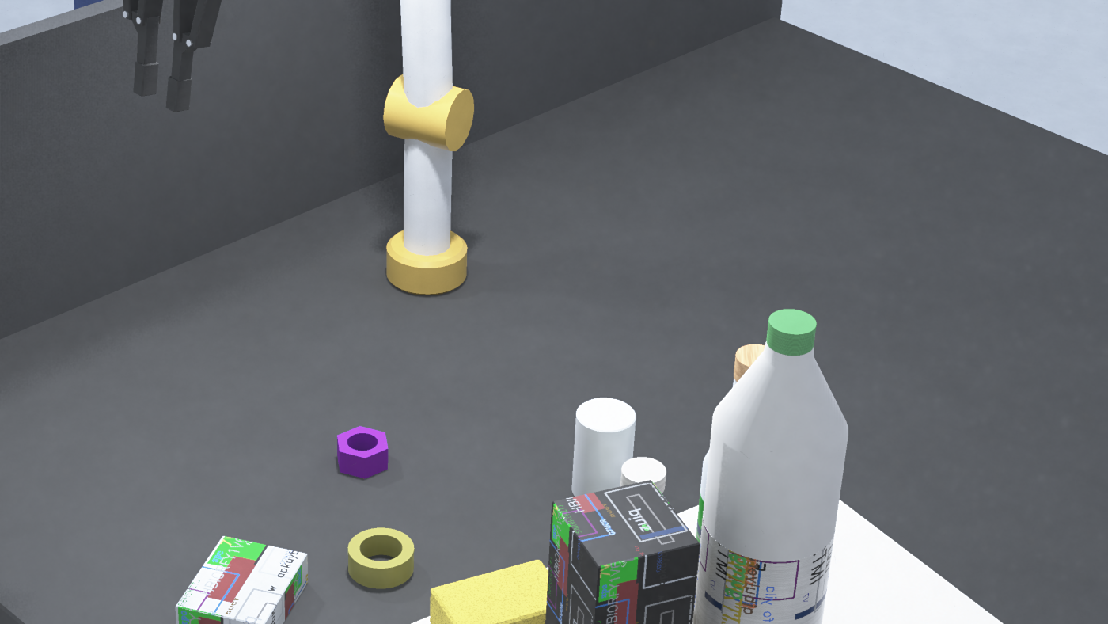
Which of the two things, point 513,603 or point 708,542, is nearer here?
point 708,542

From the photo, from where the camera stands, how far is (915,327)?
198.4 cm

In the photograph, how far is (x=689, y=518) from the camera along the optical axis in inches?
68.01

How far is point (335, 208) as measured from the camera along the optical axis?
2122mm

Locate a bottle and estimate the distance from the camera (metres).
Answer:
[772, 487], 1.404 metres

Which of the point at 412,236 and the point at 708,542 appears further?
the point at 412,236

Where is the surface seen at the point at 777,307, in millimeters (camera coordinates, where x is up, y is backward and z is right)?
(4, -2002, 202)

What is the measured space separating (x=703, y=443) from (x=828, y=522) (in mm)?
381

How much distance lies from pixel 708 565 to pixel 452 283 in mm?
593

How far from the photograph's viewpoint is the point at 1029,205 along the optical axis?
86.16 inches

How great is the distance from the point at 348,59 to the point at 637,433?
19.42 inches

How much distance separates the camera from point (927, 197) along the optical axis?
2193 mm

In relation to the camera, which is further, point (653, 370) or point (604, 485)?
point (653, 370)

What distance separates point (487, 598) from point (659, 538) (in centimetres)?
23.1

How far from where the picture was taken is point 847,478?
178.2 centimetres

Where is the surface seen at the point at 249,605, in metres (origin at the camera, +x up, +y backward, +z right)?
(-0.208, -1.572, -0.216)

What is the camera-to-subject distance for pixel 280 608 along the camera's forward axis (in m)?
1.586

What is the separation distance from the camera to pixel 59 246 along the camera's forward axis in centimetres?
190.8
